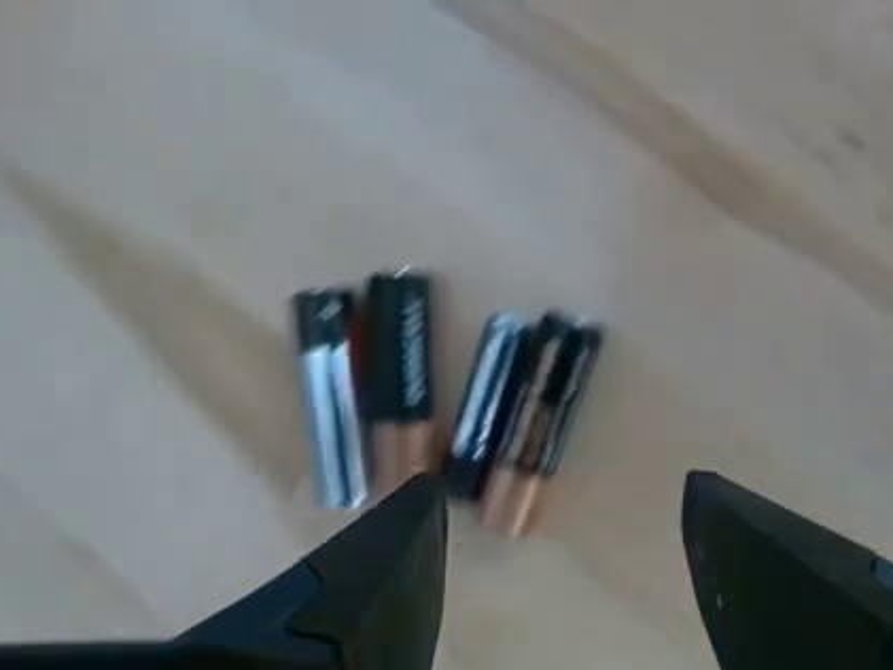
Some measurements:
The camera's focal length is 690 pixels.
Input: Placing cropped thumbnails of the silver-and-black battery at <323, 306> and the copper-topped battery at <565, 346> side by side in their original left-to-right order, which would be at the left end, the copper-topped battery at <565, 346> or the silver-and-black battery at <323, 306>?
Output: the silver-and-black battery
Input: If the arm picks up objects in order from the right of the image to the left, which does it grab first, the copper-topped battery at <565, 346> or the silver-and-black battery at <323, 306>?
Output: the copper-topped battery
